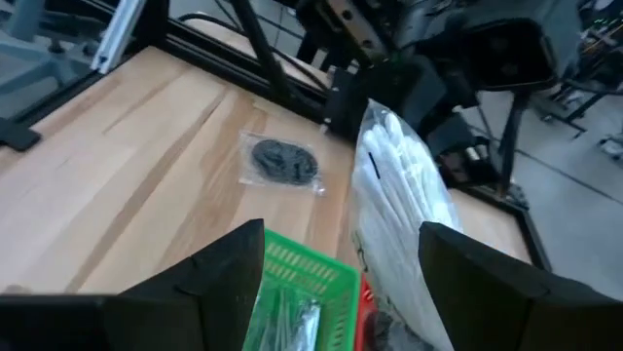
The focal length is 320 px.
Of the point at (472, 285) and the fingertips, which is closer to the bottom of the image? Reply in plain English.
The point at (472, 285) is nearer the bottom of the image than the fingertips.

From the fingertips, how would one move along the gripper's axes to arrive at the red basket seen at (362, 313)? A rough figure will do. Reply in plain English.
For the jaws to reach the red basket, they need to travel 4 centimetres right, 16 centimetres down and 13 centimetres forward.

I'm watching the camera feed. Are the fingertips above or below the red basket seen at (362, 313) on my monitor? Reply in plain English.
In the picture, the fingertips are above the red basket seen at (362, 313).

